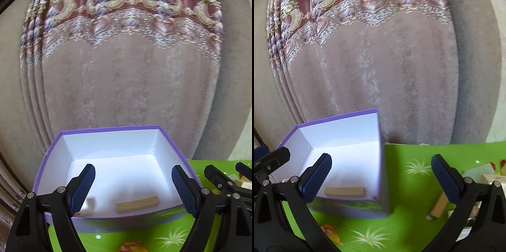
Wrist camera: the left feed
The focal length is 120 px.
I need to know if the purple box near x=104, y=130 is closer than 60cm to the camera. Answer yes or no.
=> Yes.
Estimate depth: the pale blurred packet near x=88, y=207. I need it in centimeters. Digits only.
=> 22.2
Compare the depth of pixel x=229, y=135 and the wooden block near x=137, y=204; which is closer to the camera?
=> wooden block near x=137, y=204
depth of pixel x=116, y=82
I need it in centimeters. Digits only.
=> 47.4
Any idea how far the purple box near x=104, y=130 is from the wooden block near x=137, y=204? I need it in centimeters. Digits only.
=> 21.2
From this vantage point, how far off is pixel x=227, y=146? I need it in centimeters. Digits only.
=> 36.5
